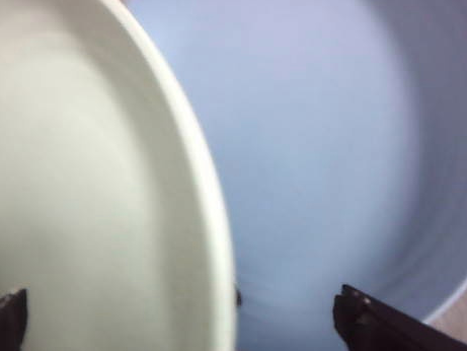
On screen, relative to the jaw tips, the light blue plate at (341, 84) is higher.
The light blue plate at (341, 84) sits 12.7 centimeters from the gripper's fingertips.
